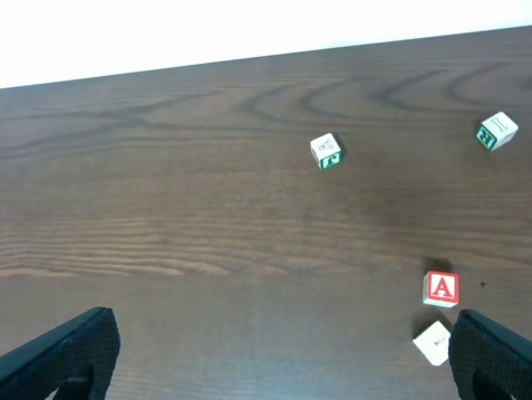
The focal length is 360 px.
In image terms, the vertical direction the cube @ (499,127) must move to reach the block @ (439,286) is down.
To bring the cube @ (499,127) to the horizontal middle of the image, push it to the left.
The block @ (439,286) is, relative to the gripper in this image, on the right.
